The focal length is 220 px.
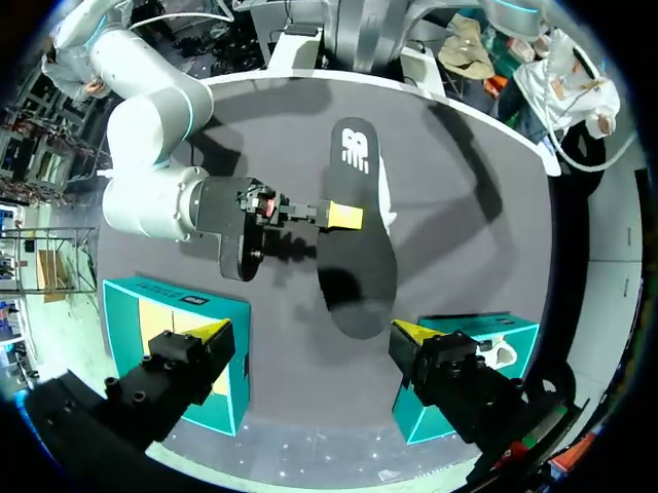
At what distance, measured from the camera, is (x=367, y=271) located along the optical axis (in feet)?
0.760

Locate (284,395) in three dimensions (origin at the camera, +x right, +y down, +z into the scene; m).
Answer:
(-0.096, 0.382, 0.454)

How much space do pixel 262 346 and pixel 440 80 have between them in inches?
50.88

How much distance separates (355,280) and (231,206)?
15.0 centimetres

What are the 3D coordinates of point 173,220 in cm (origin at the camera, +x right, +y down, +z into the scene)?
(-16.4, -2.8, 19.9)

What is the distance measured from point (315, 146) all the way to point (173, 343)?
49.4 cm

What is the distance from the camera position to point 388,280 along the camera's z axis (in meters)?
0.230

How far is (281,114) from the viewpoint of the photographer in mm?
475

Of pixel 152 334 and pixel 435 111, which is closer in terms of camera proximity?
pixel 152 334

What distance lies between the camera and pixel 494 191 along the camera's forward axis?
0.478 metres

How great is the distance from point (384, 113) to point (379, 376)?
675 millimetres

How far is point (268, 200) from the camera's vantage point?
20.5cm

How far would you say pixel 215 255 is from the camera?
46.2cm

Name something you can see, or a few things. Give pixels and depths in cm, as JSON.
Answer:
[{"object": "insole", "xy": [355, 236], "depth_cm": 23.3}]

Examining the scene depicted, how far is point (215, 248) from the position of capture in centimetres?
46.2

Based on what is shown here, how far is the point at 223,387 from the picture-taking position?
0.441 meters

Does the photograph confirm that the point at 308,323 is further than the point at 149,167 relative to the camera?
Yes

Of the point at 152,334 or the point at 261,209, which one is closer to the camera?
the point at 261,209
